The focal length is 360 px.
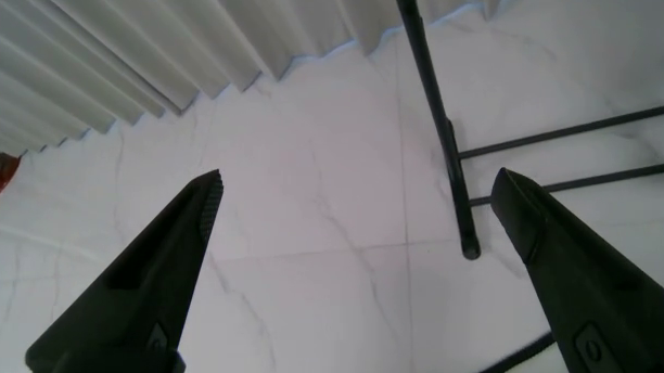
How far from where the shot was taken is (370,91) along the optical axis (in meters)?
1.23

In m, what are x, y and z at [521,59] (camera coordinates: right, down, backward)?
(0.560, -0.377, -1.048)

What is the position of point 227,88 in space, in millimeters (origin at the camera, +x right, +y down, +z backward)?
(-458, -429, -1544)

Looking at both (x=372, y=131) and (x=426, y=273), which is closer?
(x=426, y=273)

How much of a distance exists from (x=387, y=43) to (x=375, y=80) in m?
0.18

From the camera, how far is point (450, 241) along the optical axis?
0.88m

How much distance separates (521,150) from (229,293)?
0.92m

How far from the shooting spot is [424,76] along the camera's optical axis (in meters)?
0.60

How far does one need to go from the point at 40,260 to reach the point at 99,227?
33.6cm

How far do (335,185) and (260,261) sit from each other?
0.33 m

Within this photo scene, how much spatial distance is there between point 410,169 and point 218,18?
2.836 feet

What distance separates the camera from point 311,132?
4.070 feet

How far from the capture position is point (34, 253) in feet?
5.11

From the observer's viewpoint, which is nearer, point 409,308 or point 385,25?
point 409,308

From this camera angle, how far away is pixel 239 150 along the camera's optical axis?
1347 millimetres

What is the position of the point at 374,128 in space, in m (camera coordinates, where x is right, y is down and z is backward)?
(0.137, -0.186, -1.141)

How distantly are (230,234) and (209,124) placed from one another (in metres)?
0.56

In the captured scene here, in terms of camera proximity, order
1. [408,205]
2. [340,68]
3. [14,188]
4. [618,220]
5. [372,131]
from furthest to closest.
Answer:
[14,188] → [340,68] → [372,131] → [408,205] → [618,220]

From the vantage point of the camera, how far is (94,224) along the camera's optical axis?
1482mm

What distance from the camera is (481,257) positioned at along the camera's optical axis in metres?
0.84

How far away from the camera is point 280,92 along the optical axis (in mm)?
1406

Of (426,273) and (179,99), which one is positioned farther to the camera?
(179,99)

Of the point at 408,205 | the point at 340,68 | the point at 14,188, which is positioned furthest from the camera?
the point at 14,188
